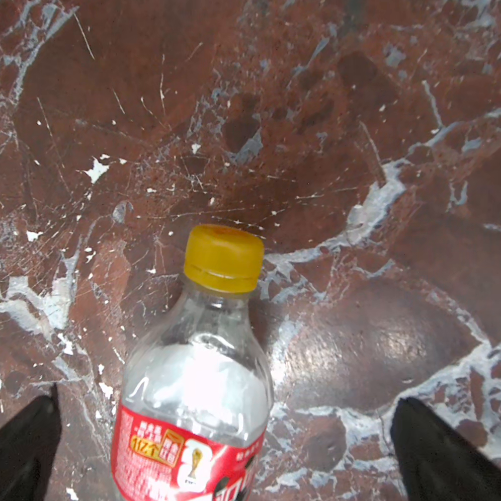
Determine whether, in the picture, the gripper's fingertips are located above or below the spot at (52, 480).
above
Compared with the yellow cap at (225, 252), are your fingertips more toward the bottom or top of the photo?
bottom
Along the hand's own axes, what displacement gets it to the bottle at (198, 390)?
0.7 cm left; 2.1 cm down; 2.3 cm forward
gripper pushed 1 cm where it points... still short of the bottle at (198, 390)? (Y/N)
Y
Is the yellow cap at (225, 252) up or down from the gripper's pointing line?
up
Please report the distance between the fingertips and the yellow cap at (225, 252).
4.7 cm
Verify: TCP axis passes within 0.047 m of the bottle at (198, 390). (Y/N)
Y
